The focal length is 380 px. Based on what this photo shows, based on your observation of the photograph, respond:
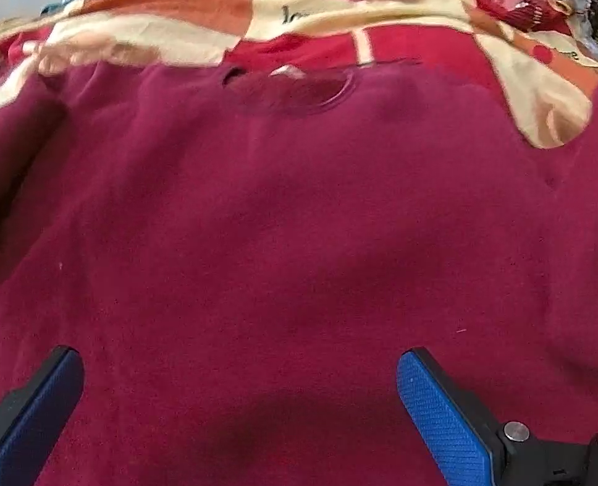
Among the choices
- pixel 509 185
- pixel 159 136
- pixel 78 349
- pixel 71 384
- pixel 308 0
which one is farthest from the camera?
pixel 308 0

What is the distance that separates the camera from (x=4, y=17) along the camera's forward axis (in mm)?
943

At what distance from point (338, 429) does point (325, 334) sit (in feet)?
0.125

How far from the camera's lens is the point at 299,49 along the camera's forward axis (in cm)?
34.4

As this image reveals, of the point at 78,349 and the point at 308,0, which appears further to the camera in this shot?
the point at 308,0

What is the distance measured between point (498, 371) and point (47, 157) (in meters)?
0.266

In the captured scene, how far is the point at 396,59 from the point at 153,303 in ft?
0.913

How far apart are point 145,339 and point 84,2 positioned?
522mm

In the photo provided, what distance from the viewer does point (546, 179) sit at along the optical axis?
183 millimetres

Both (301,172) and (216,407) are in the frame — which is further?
(301,172)

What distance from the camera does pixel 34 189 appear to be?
0.612 feet

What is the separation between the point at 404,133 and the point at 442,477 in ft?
0.565

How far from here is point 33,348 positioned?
0.488ft

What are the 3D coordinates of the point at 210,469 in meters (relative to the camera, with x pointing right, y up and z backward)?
(-0.030, -0.085, -0.121)

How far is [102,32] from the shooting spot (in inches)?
12.57

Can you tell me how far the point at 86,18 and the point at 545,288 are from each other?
0.511 meters

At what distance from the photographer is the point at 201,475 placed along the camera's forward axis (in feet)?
0.392

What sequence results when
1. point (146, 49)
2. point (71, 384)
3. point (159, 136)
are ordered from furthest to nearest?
point (146, 49)
point (159, 136)
point (71, 384)

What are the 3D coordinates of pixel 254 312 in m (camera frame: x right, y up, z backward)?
(-0.018, -0.029, -0.154)

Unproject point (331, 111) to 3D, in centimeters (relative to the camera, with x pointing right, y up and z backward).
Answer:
(2.1, 7.8, -21.7)

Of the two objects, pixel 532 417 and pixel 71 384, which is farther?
pixel 532 417

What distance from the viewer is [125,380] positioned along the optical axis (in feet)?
0.459

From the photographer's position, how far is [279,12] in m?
0.387
